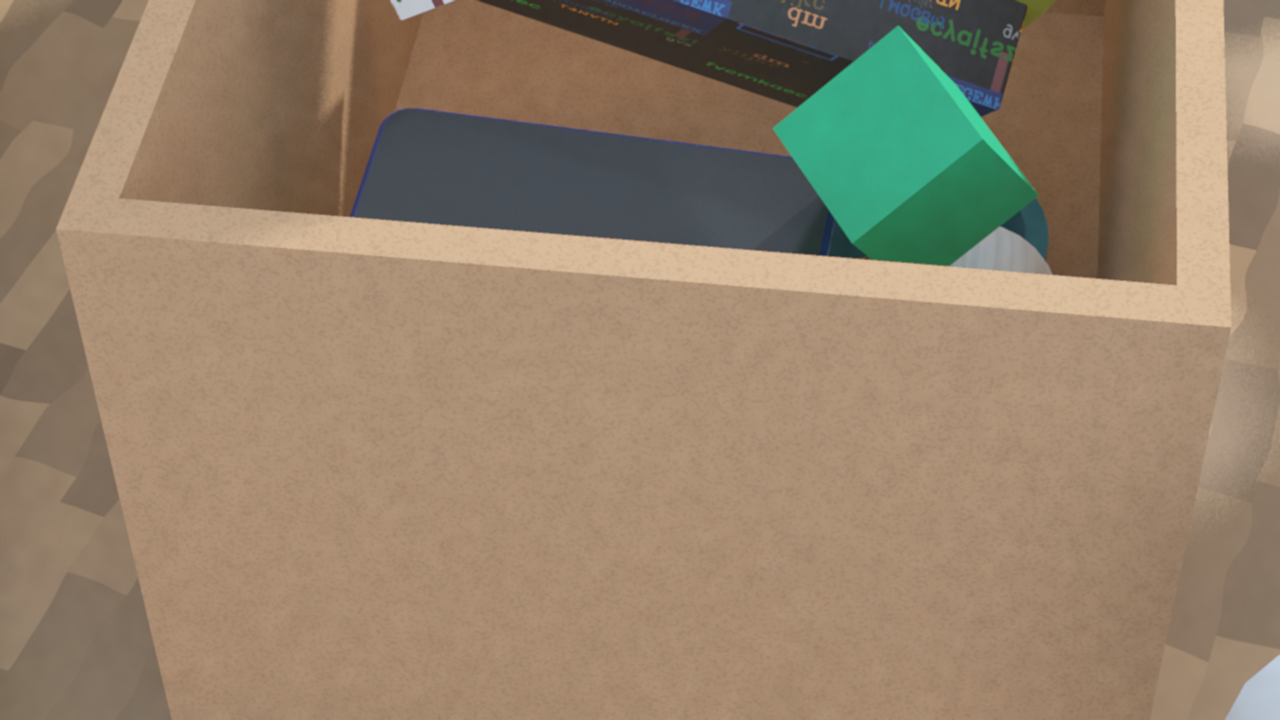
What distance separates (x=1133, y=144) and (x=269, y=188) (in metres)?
0.278

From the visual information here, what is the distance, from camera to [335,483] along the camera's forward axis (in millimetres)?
759

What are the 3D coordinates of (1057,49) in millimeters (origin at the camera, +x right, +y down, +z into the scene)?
(166, -124, 1078)

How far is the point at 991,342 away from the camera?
684mm

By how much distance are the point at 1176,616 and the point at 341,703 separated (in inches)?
10.75

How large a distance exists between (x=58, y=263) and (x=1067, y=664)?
42.8 centimetres

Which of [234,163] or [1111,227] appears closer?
[234,163]

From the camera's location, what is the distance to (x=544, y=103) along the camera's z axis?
1.060m

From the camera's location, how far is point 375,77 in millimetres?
1016

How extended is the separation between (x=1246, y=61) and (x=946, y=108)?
36.2cm

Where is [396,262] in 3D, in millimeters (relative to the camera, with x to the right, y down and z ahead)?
(-62, -25, 692)

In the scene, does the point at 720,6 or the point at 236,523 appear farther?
the point at 720,6

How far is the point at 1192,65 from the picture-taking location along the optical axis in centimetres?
73.8

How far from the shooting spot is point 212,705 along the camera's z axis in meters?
0.846

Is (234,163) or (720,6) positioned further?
(720,6)

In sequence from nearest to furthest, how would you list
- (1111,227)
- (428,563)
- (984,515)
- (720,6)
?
(984,515) < (428,563) < (720,6) < (1111,227)

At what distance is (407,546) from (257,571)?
50 mm

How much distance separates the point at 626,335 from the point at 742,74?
0.879ft

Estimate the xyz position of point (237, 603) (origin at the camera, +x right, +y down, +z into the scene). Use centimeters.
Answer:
(-12.0, 7.3, 80.6)

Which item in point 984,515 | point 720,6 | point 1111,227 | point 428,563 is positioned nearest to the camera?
point 984,515

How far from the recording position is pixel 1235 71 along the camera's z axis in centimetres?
107.2

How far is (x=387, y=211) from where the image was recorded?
32.07 inches

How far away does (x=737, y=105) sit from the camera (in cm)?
105.7
